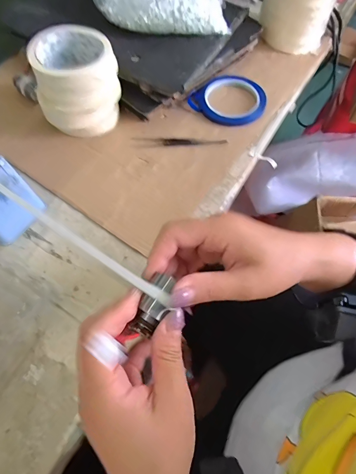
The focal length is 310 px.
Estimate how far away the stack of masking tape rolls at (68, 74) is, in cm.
42.0
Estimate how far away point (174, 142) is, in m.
0.439
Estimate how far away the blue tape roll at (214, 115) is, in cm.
47.5
